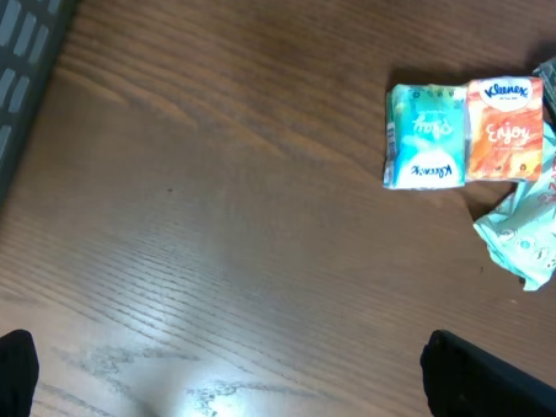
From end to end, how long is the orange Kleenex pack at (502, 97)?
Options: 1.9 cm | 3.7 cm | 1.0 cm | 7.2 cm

7.2 cm

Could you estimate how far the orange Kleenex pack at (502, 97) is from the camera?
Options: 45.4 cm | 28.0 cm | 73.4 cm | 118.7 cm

28.0 cm

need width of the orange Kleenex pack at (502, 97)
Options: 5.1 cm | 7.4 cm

5.1 cm

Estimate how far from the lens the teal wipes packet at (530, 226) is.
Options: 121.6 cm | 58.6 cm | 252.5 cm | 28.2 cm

28.2 cm

